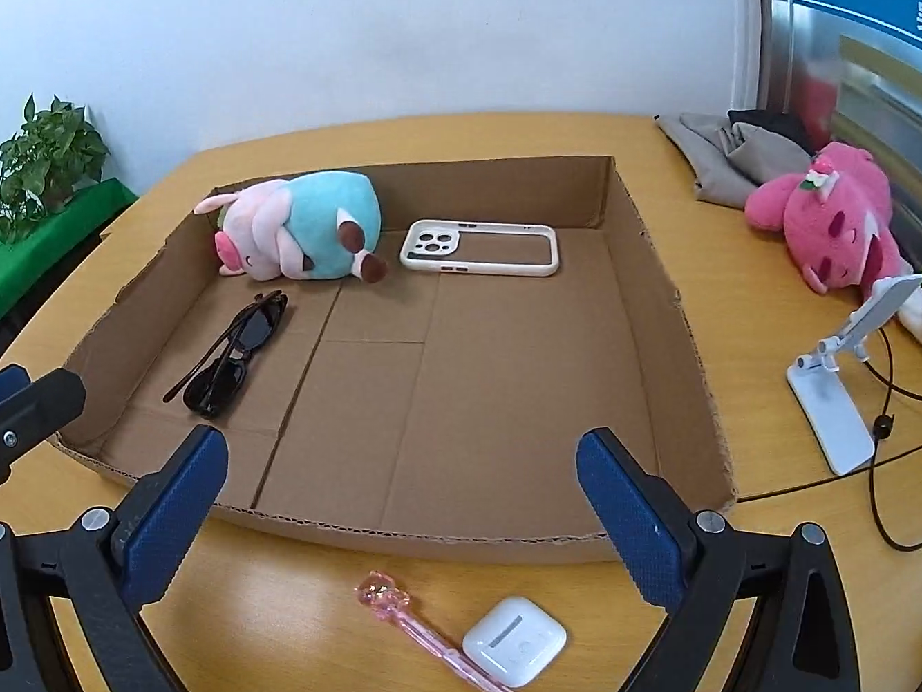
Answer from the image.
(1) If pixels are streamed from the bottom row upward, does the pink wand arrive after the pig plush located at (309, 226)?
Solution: No.
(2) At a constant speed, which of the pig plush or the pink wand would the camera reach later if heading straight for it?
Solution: The pig plush.
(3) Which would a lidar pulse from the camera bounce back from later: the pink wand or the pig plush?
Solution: The pig plush.
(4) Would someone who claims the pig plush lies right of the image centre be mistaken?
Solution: Yes.
